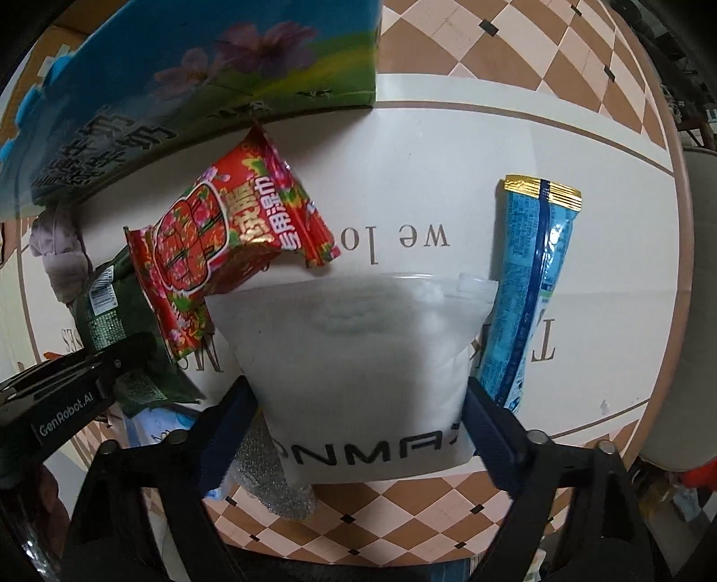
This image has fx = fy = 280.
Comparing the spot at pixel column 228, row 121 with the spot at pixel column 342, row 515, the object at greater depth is the spot at pixel column 342, row 515.
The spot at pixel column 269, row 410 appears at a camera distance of 9.5 cm.
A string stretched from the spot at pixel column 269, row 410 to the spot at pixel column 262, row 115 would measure 13.4 cm.
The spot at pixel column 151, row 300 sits 10.8 cm from the camera.
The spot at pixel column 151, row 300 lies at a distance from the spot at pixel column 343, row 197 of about 10.5 cm.
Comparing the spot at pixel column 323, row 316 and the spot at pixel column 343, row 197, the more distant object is the spot at pixel column 343, row 197.
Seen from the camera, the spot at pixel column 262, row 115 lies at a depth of 10.7 cm.
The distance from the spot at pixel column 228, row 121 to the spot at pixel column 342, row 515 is 26.9 cm.
